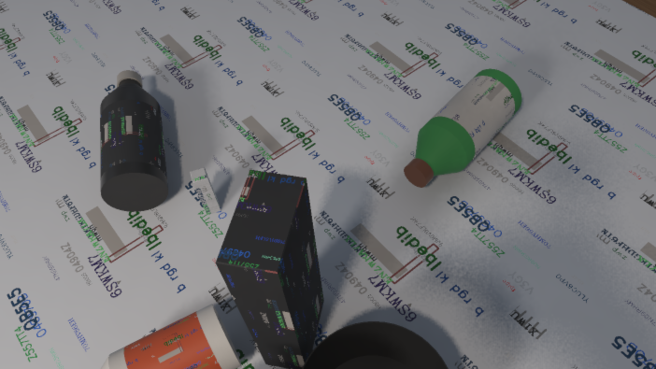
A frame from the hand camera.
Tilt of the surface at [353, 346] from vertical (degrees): 10
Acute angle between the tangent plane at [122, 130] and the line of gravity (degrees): 88
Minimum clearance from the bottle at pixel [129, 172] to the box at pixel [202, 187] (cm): 3.3
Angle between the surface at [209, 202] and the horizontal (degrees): 90
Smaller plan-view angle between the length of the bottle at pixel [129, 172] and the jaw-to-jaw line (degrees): 77
